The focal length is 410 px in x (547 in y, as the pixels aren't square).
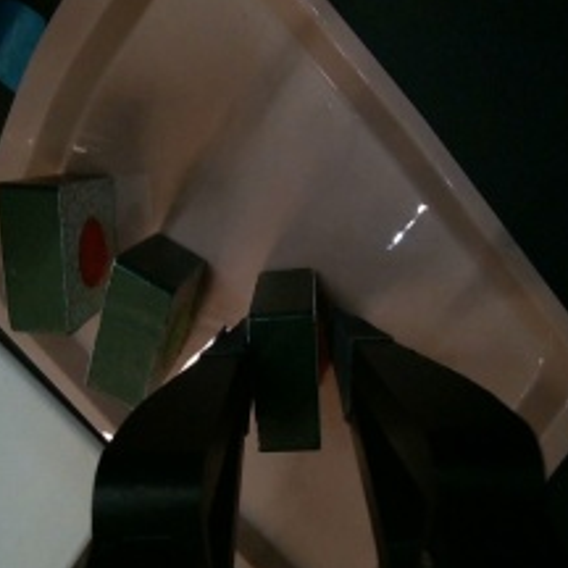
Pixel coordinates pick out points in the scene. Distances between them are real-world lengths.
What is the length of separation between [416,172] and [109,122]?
114 mm

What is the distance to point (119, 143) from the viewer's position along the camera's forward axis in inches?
6.03

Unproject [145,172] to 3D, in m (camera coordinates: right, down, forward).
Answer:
(-0.052, -0.032, 0.155)

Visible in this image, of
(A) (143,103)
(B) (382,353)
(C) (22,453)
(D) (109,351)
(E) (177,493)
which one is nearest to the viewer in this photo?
(E) (177,493)

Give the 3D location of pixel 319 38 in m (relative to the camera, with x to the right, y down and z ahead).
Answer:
(0.012, -0.062, 0.139)

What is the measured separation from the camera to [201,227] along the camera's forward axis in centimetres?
15.8

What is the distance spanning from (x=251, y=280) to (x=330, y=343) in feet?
0.119

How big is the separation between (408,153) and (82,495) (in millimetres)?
177

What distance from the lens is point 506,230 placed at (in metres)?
0.153

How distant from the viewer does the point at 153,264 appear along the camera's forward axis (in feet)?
0.438

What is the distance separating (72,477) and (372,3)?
0.626ft

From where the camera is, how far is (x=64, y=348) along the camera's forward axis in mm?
168

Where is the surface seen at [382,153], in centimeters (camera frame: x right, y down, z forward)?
(3.5, -3.5, 14.9)

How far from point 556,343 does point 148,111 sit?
16.2 centimetres

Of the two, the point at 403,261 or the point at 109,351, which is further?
the point at 403,261

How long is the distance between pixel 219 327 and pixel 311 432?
56mm

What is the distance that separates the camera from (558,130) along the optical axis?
14.6cm

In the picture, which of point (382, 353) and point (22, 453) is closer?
point (382, 353)

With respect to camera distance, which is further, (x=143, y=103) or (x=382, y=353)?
(x=143, y=103)

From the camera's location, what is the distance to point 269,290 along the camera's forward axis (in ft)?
0.453

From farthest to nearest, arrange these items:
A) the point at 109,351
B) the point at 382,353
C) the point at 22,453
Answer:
the point at 22,453, the point at 109,351, the point at 382,353

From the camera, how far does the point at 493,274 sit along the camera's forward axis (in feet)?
0.500

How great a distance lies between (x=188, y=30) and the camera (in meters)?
0.145
